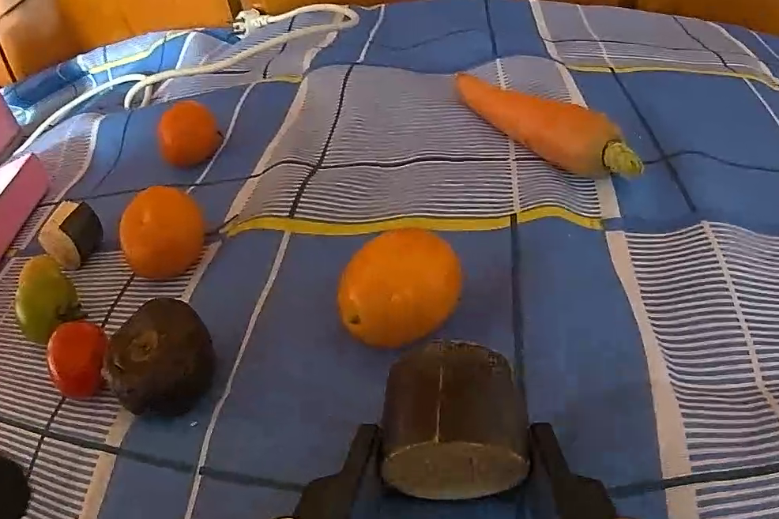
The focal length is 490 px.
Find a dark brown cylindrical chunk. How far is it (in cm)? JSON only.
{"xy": [453, 425], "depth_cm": 9.9}
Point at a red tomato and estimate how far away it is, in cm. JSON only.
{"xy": [75, 347], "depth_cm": 13.6}
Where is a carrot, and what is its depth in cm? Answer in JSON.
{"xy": [571, 136], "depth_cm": 19.2}
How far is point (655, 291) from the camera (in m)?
0.156
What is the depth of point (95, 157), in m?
0.273
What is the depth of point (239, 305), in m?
0.170
